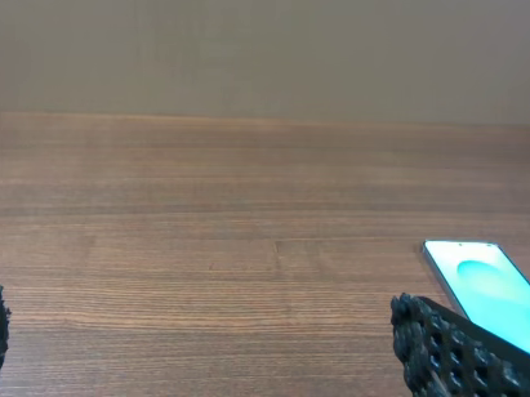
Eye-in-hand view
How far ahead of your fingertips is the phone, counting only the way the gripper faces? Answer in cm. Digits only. 18.5
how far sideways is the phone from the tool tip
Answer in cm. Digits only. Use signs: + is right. +22.7
